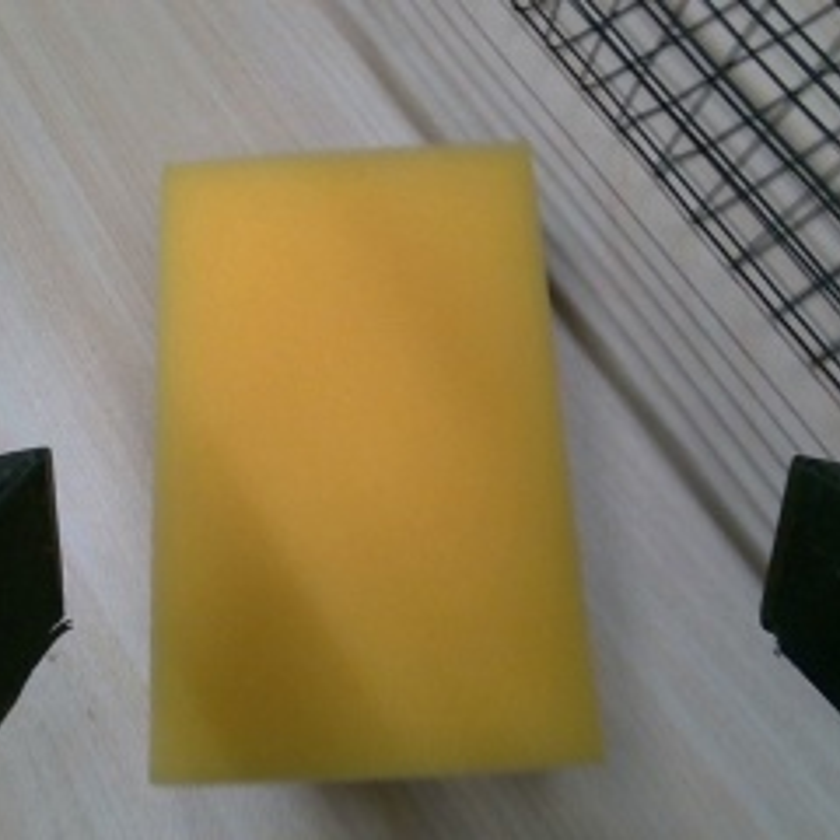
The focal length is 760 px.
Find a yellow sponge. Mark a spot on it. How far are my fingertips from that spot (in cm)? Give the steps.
Where the fingertips would meet: at (394, 463), depth ≈ 11.2 cm
Yellow sponge: at (369, 635), depth ≈ 12.1 cm
Ahead = object depth - fingertip depth = 12.1 - 11.2 = 0.9 cm
Right of the fingertips ≈ -0.3 cm
Down from the fingertips ≈ 2.8 cm
Straight-line distance = √(ahead² + right² + down²) = √(0.9² + (-0.3)² + 2.8²) = 3.0 cm
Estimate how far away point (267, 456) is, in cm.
12.8
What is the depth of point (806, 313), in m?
0.160
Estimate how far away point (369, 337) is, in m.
0.132
